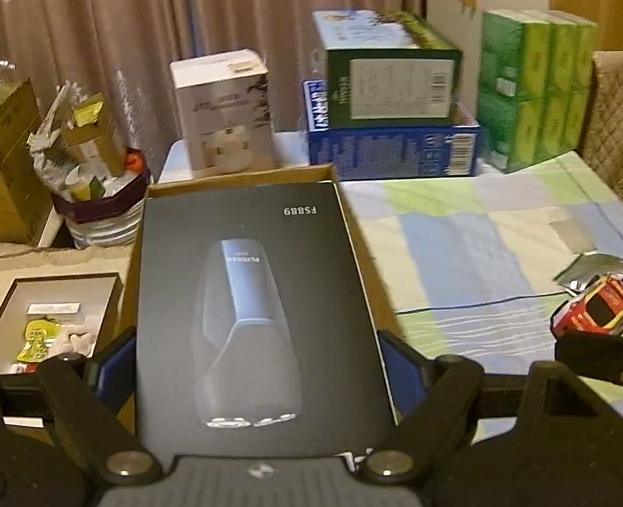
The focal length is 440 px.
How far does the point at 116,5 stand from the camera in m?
1.310

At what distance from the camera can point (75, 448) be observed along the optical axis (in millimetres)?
62

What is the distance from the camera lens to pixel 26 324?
2.526ft

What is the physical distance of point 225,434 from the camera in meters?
0.117

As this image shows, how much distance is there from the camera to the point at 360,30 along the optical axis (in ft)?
2.079

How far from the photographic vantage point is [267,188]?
167 mm

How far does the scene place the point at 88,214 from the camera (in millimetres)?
1101

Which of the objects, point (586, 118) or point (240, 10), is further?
point (240, 10)

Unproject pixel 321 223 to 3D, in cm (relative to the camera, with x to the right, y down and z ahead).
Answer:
(0.4, -1.1, 16.0)

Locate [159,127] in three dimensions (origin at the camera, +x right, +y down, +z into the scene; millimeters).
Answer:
(-604, -502, 1650)

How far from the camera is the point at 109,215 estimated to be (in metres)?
1.119

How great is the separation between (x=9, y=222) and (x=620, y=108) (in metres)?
1.544

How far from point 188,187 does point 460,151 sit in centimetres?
43.6

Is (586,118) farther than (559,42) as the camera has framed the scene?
Yes

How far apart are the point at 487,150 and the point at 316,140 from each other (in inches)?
12.46

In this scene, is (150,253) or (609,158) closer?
(150,253)

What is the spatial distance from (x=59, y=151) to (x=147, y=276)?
113.1cm

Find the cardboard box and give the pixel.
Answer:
[351, 233]
